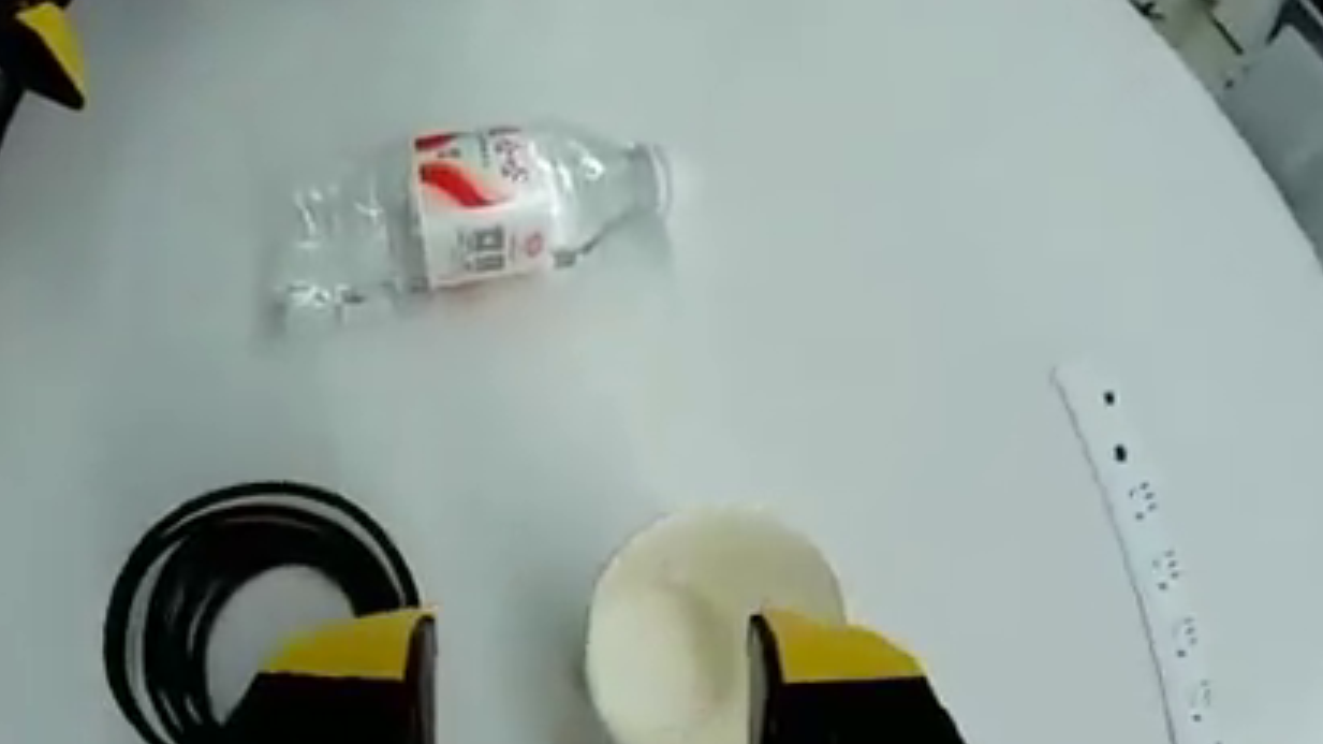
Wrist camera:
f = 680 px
object width the bottle @ column 452, row 207 ... 6 cm
real length of the bottle @ column 452, row 207 ... 15 cm
distance from the bottle @ column 452, row 207 to the power strip @ column 1125, row 465 ... 36 cm
